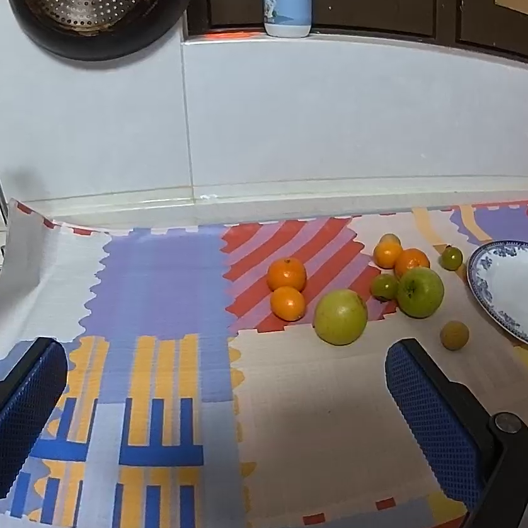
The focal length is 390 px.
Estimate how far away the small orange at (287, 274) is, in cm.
40.0
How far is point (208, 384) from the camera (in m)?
0.302
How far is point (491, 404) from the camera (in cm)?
24.8
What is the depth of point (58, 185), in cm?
48.8
